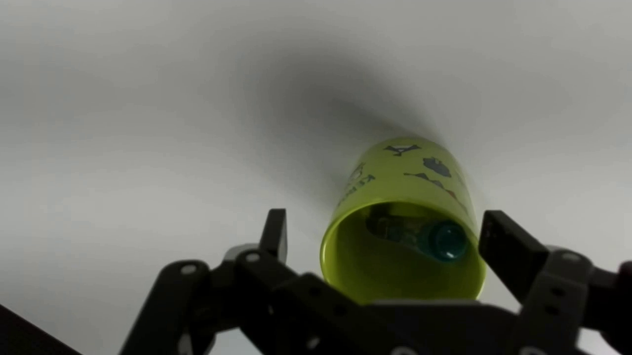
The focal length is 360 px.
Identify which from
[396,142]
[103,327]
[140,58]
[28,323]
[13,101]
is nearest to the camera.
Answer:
[396,142]

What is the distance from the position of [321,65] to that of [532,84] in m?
0.133

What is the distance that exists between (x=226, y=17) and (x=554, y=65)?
0.212m

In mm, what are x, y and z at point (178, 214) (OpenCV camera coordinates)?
(-132, 33, 344)

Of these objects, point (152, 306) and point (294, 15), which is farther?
point (294, 15)

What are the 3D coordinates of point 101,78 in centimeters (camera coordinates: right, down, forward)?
(-17.8, -8.4, 30.0)

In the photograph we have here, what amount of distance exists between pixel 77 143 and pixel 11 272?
0.849 feet

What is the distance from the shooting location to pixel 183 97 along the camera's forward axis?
11.33 inches

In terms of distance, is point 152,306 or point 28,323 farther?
point 28,323

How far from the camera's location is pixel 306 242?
1.054ft

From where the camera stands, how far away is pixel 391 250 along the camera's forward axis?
0.796ft

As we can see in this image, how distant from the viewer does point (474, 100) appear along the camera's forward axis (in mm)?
234

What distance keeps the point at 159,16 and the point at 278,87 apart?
101 millimetres

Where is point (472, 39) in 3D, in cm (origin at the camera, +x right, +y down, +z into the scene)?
(9.4, -8.5, 21.9)

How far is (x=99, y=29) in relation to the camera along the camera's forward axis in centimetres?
28.1

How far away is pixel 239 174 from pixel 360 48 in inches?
5.64

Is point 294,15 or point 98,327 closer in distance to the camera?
point 294,15

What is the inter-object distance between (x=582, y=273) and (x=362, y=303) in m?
0.121

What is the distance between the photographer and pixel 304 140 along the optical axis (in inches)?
10.92

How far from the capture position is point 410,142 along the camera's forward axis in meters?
0.245

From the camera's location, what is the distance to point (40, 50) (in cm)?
30.3

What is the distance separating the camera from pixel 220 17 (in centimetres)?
25.2

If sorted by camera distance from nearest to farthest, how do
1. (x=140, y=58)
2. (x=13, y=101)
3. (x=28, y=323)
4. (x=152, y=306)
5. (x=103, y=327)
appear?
(x=152, y=306)
(x=140, y=58)
(x=13, y=101)
(x=103, y=327)
(x=28, y=323)
